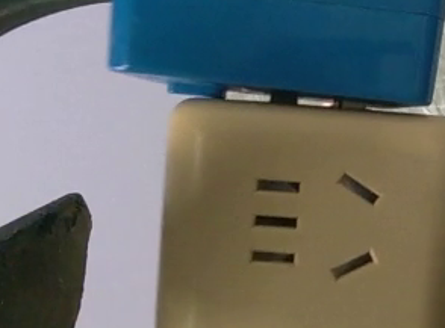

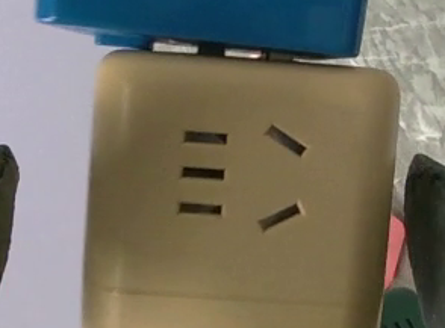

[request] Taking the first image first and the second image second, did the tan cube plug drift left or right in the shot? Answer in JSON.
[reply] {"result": "left"}
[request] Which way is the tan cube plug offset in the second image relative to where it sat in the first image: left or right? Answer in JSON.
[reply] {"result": "left"}
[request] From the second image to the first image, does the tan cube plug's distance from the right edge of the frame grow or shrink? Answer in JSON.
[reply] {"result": "shrink"}
